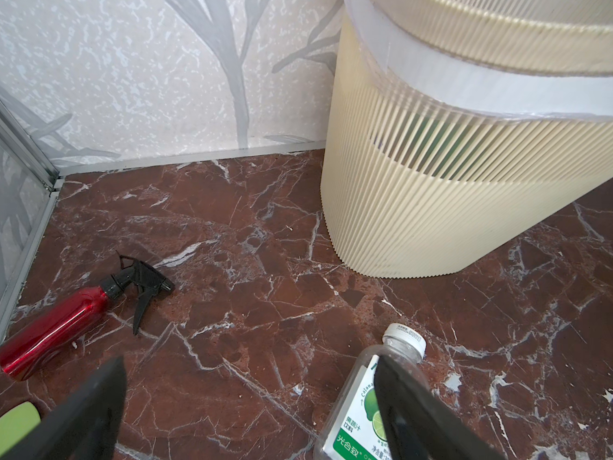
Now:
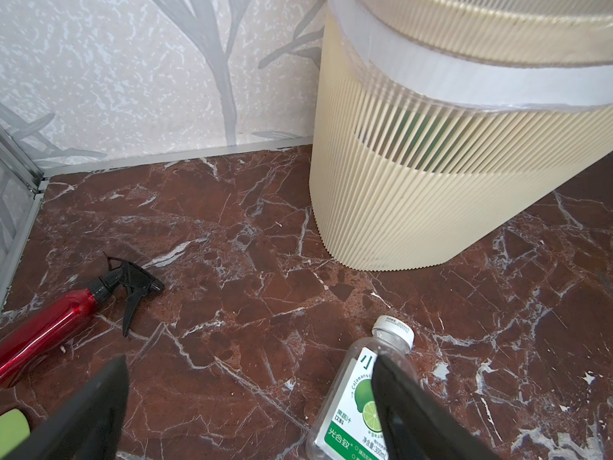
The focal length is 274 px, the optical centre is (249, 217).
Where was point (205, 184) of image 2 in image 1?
[217, 186]
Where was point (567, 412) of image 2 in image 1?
[585, 430]
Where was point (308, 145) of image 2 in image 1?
[320, 149]
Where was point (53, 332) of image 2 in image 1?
[66, 328]
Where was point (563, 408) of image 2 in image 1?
[582, 426]
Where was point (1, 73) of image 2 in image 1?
[23, 74]
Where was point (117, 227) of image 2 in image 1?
[129, 226]
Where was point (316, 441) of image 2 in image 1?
[324, 448]
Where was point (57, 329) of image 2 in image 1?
[69, 325]
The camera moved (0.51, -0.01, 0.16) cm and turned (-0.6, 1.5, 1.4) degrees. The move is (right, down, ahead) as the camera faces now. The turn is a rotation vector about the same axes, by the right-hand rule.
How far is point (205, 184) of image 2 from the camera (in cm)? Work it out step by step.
Match in image 1: (217, 186)
Lens distortion: small
Without the rotation = (217, 186) rotated by (0.6, -1.5, -1.4) degrees = (209, 184)
Parallax in x = 209 - 205 = 4 px, too small to triangulate
Depth ≈ 47.4 cm
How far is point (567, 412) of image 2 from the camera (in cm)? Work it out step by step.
Match in image 1: (585, 430)
Lens distortion: small, but non-square pixels can throw off triangulation
Depth ≈ 28.7 cm
